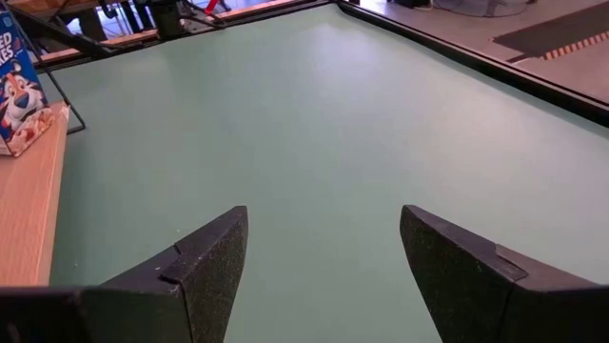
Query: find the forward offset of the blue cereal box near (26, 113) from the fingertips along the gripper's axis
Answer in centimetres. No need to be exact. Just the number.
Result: 23
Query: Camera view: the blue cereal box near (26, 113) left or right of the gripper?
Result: left
